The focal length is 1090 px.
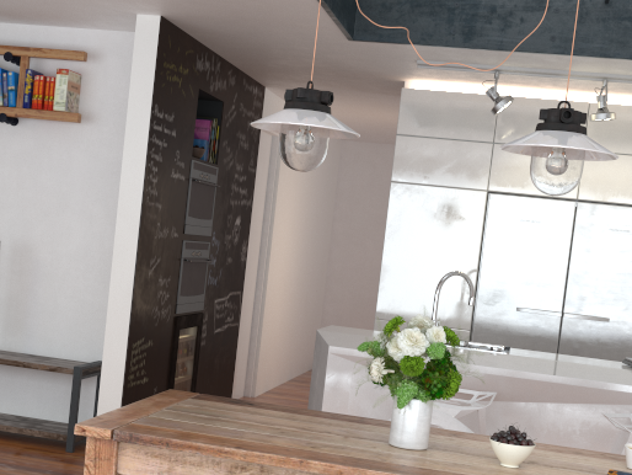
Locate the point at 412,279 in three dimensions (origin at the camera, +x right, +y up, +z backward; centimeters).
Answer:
(64, -28, -724)

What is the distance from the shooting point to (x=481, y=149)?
7.18 metres

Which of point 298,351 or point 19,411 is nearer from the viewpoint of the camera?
point 19,411

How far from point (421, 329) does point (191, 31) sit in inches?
131

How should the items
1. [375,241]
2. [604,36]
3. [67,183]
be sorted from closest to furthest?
[604,36] → [67,183] → [375,241]

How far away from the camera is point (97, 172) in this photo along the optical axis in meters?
6.64

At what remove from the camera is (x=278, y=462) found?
126 inches

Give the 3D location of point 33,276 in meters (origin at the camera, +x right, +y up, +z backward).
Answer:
(-1.75, -0.24, -6.70)

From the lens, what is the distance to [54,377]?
6662 millimetres

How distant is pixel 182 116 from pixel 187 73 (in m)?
0.26

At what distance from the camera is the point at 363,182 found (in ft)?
39.3

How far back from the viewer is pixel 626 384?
16.9ft

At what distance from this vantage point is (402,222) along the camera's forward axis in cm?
726

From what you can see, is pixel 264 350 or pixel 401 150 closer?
pixel 401 150

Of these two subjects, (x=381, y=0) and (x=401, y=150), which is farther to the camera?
(x=401, y=150)

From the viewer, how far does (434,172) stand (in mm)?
7232

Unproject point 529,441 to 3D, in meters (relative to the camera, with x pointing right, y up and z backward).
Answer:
(0.67, -0.64, -3.43)

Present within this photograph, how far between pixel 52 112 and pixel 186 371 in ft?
6.15

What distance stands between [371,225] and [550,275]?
16.2 ft

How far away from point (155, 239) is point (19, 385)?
137 cm

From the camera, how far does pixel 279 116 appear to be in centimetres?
360

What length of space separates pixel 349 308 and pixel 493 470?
8.60 meters

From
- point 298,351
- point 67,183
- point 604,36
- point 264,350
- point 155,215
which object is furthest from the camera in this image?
point 298,351
